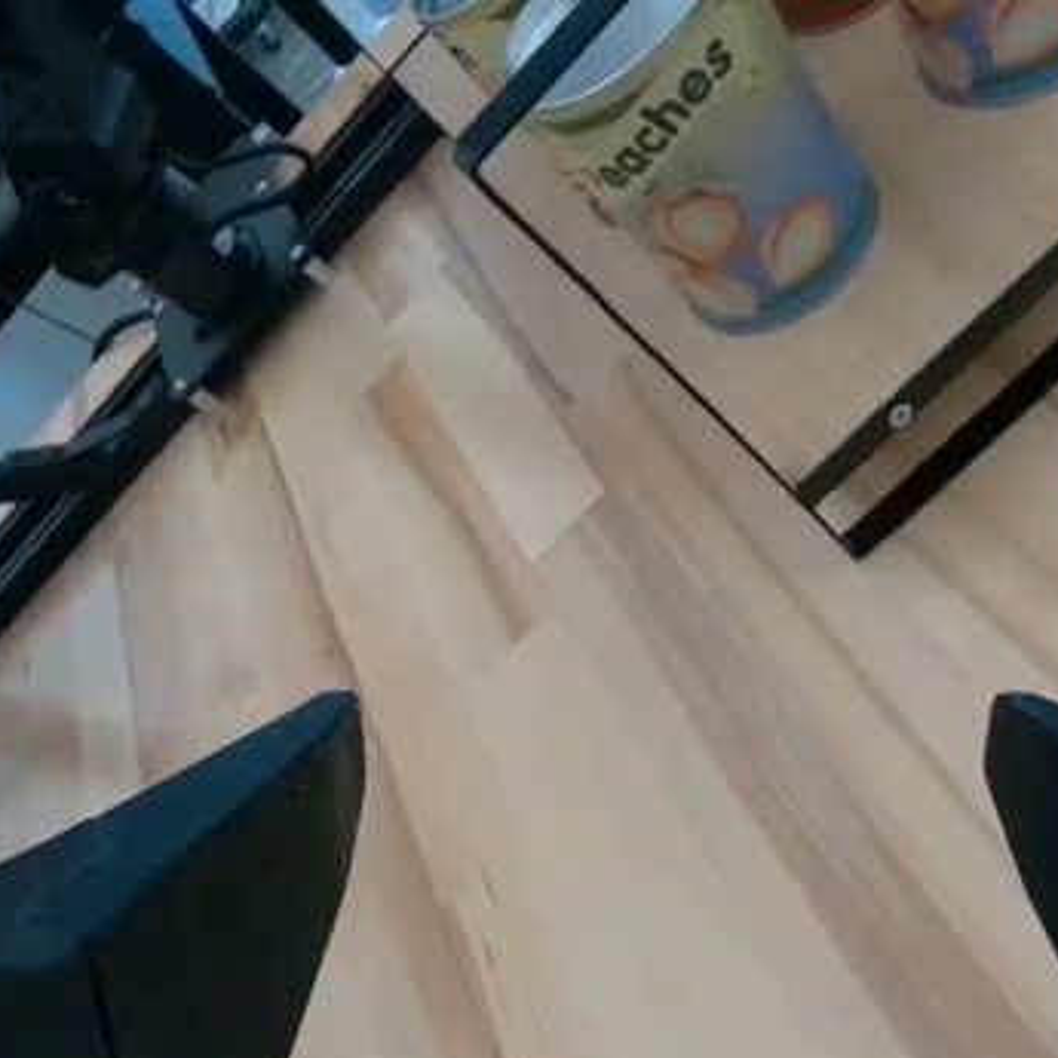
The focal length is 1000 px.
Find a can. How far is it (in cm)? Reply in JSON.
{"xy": [682, 124], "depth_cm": 24.3}
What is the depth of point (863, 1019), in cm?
25.3
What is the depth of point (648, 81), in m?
0.233
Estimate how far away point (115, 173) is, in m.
0.502
